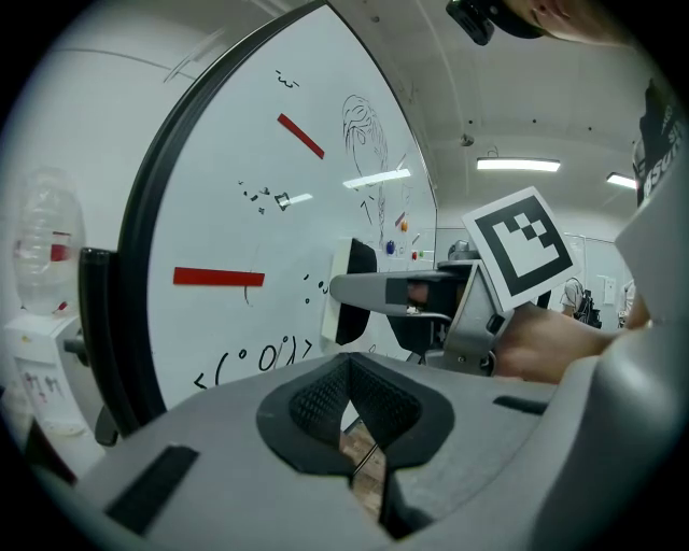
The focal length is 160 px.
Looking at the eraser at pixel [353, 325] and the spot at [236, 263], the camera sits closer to the spot at [236, 263].
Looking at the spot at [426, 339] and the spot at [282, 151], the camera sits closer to the spot at [282, 151].
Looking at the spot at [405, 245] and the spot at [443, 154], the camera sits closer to the spot at [405, 245].
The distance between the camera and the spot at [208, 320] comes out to 0.090 metres.
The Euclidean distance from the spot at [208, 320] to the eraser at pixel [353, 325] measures 0.140 metres.
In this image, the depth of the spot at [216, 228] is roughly 0.090 metres.
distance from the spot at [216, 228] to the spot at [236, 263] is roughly 0.028 metres
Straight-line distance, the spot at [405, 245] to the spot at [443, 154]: 2.985 metres.
